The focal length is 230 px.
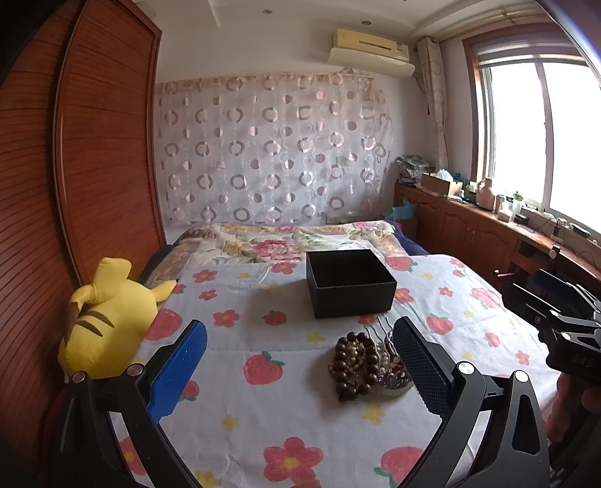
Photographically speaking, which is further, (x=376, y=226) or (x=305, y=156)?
(x=305, y=156)

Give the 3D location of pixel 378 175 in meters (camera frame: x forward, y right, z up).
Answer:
(2.160, 0.791, 0.818)

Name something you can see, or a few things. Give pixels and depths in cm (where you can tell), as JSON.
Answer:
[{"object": "bed", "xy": [263, 413], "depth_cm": 19.9}, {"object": "wardrobe", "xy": [94, 169]}]

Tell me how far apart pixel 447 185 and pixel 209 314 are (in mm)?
1901

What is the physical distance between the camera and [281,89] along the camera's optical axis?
1.719m

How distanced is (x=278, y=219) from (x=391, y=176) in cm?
126.9

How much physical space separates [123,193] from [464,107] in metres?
2.637

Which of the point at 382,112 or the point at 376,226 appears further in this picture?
the point at 382,112

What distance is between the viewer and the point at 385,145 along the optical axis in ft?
6.697

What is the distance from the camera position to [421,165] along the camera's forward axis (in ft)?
6.458

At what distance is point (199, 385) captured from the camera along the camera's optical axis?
22.4 cm

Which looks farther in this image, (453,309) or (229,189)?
(229,189)

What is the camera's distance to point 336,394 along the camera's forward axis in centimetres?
22.2

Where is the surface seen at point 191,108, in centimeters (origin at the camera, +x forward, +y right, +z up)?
(165.3, -101.1, 136.9)

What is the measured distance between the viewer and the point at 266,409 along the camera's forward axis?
0.204 m

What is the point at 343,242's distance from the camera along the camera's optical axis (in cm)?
132.7

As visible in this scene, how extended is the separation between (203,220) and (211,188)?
332 millimetres

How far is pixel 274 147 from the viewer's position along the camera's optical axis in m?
1.948
